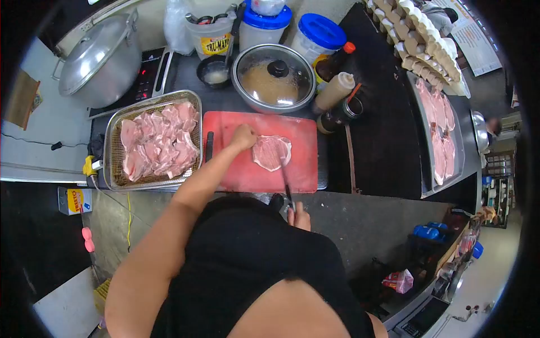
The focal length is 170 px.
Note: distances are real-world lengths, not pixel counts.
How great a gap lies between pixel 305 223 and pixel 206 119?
1.464ft

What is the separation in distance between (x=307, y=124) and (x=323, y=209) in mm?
1012

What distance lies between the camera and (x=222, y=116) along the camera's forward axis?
0.54 m

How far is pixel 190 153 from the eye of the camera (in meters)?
0.43

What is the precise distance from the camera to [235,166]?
0.55 m

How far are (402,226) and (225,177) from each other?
2.08 m

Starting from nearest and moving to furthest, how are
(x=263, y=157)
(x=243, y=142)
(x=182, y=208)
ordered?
1. (x=182, y=208)
2. (x=243, y=142)
3. (x=263, y=157)

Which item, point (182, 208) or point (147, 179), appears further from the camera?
point (147, 179)

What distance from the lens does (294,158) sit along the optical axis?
0.57 metres

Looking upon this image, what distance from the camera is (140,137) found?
0.44m

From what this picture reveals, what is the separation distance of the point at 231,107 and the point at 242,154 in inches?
7.79

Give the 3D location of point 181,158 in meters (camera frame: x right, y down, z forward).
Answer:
(-0.231, -0.045, 0.444)

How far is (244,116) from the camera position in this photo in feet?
1.78

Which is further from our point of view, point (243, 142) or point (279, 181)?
point (279, 181)

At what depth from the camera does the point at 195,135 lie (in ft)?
1.49

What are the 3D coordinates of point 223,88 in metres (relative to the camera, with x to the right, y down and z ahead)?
(-0.152, -0.313, 0.567)

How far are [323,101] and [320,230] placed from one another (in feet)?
4.02

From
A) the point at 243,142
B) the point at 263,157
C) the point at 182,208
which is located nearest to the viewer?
the point at 182,208

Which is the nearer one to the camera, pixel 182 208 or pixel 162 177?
pixel 182 208

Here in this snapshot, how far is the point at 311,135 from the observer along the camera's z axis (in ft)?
1.90

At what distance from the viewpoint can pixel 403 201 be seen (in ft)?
4.72

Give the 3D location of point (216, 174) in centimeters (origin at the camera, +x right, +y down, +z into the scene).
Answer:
(-10.2, 0.0, 35.8)

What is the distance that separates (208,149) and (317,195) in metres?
1.08
